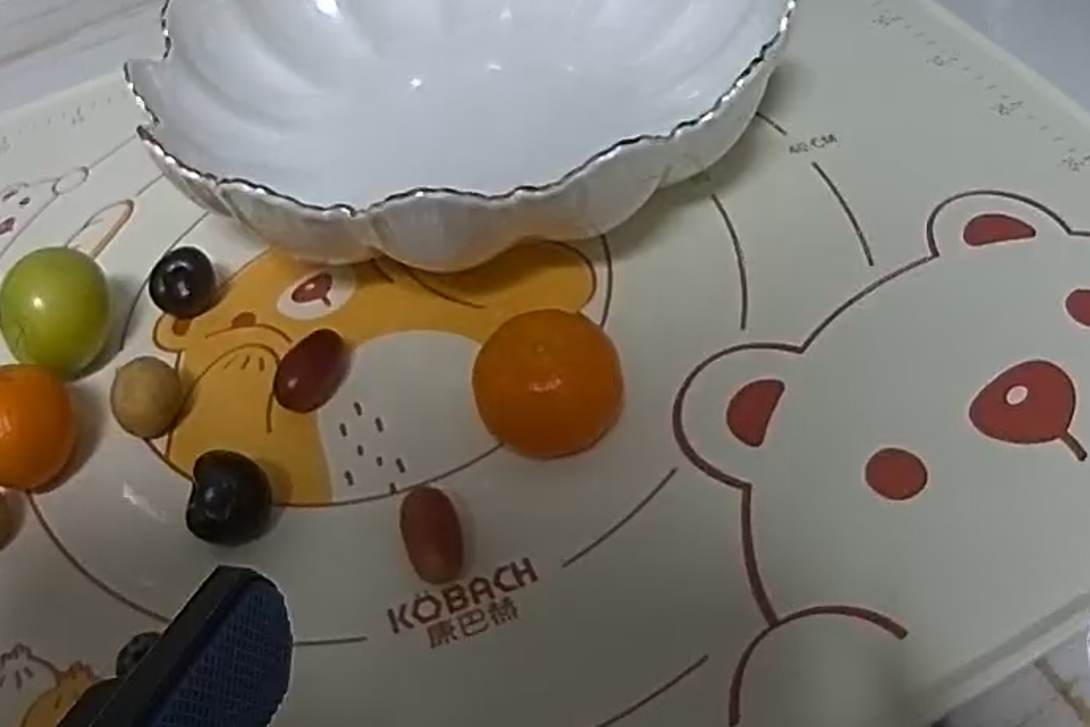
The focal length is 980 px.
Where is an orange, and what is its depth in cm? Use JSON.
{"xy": [547, 380], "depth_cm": 28.5}
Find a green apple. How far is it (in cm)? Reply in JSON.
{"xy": [54, 301], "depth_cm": 30.1}
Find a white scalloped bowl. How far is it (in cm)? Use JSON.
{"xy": [441, 86], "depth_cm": 45.6}
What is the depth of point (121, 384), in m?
0.294
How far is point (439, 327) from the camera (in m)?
0.345
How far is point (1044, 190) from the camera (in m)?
0.402
